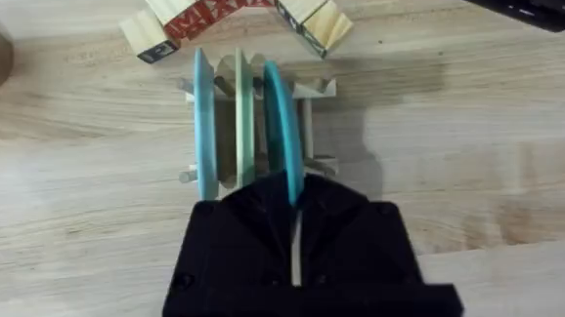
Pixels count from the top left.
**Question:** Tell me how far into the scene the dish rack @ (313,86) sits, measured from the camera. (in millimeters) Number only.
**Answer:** 298

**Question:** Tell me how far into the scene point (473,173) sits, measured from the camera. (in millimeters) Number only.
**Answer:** 313

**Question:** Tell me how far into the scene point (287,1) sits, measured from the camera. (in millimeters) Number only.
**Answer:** 281

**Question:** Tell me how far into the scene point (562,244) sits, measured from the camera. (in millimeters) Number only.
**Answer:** 314

